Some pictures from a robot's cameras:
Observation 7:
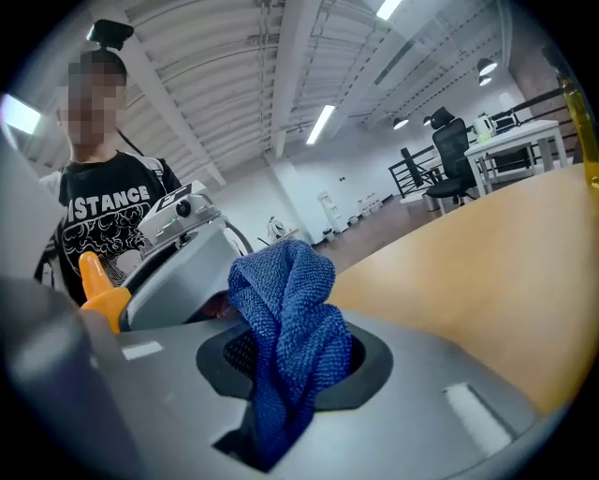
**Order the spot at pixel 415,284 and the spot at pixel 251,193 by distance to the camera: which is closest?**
spot at pixel 415,284

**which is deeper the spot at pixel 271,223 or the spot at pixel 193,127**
spot at pixel 271,223

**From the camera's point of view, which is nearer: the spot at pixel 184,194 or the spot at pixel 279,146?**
spot at pixel 184,194

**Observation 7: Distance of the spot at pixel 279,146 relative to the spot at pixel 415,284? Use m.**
3.79

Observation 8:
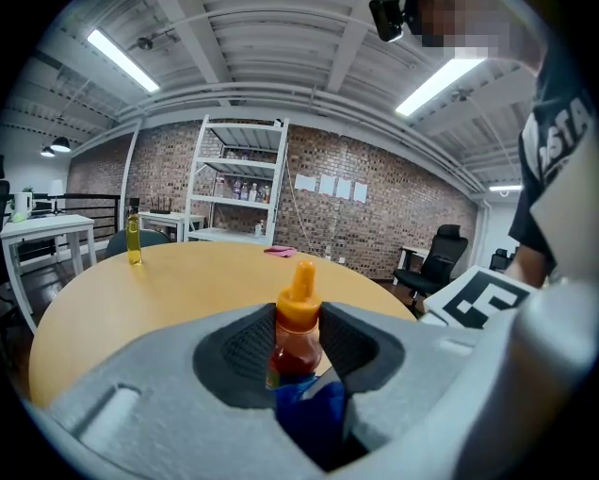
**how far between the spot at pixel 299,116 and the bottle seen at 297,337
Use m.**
2.61

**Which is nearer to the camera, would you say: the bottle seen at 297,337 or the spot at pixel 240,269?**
bottle seen at 297,337

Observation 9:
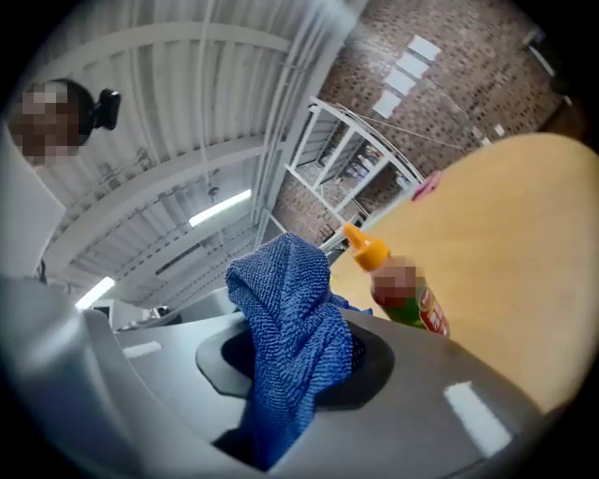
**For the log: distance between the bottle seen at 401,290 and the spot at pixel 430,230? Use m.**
0.32

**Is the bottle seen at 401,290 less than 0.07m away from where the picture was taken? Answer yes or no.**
No

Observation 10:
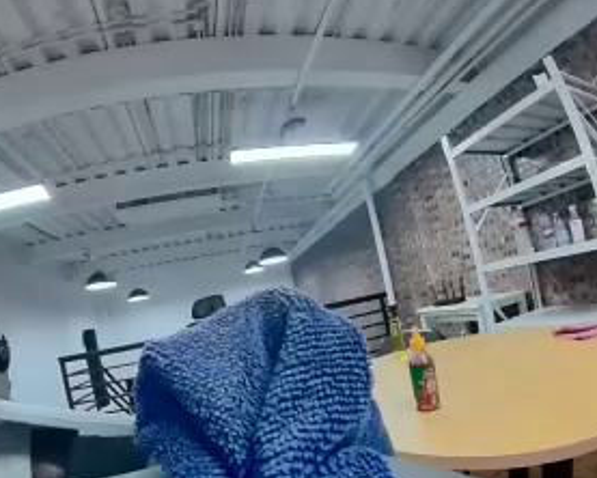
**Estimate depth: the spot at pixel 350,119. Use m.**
3.71

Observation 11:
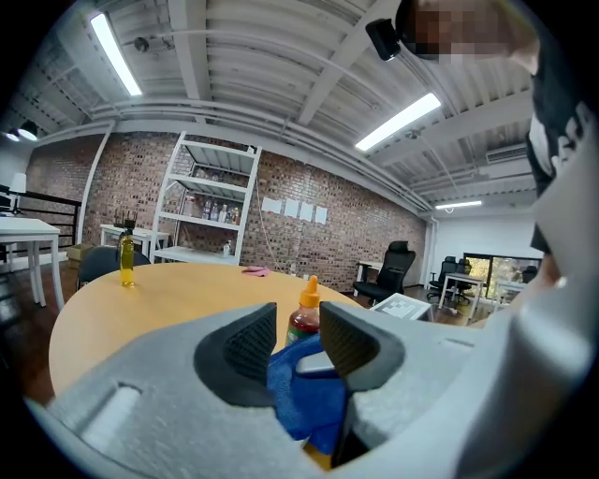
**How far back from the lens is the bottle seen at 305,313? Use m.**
0.20

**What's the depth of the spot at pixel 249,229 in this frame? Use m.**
2.04

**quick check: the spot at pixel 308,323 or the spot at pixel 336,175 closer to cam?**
spot at pixel 308,323

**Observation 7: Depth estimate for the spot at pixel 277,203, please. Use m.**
3.74

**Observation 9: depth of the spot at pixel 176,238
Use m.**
2.61

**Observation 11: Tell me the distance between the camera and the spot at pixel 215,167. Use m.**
1.79

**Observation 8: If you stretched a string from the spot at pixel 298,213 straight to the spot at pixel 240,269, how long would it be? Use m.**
1.64

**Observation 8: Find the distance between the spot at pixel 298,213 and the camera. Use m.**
2.03

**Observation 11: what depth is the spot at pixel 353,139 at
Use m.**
2.24

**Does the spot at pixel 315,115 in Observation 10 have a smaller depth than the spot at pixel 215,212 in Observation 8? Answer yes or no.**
No

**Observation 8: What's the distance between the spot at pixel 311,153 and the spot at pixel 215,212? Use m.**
1.69

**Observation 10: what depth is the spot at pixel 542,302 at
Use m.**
2.18

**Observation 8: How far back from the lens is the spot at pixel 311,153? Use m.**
1.90

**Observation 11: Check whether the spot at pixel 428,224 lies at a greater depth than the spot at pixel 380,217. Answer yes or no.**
Yes

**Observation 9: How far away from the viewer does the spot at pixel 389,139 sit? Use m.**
1.34

